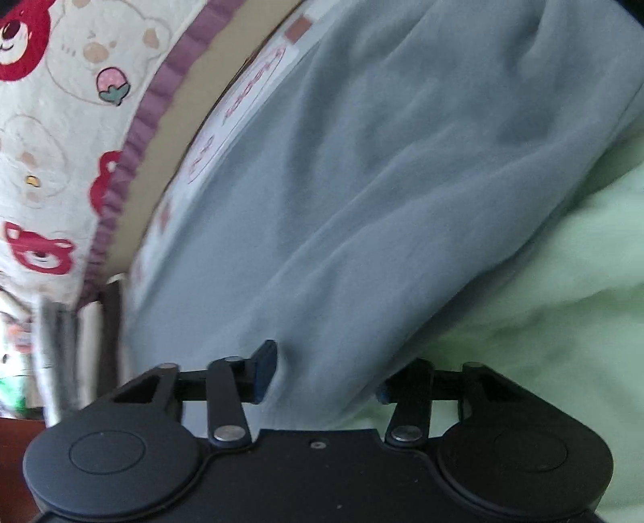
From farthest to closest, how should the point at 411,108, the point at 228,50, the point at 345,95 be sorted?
the point at 228,50
the point at 345,95
the point at 411,108

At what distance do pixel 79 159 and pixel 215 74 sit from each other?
1.036 feet

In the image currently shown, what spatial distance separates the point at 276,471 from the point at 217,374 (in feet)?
0.145

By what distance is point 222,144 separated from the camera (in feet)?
1.307

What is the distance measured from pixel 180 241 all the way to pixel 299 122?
27.4cm

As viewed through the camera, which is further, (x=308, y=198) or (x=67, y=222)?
(x=67, y=222)

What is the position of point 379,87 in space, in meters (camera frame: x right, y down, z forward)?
(0.048, -0.141, 0.184)

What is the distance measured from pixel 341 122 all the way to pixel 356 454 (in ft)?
0.729

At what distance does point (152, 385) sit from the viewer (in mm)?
75

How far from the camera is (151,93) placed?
0.382m

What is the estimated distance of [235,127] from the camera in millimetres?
375

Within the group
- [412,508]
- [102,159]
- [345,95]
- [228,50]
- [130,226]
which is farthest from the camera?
[130,226]

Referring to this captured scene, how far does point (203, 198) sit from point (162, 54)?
0.273m

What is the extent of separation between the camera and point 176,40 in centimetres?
31.6

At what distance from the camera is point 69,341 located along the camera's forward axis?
1.738 ft

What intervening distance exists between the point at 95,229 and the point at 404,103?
73.6cm

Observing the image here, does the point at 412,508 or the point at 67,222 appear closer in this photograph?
the point at 412,508

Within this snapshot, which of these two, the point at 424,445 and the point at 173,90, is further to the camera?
the point at 173,90

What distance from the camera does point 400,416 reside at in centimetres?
6.2

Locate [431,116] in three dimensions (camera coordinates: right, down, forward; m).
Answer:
(0.064, -0.090, 0.138)

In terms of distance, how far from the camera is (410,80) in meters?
0.148

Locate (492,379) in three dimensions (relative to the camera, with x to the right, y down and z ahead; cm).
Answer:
(5.3, 2.9, 7.3)

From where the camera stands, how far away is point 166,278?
455 millimetres
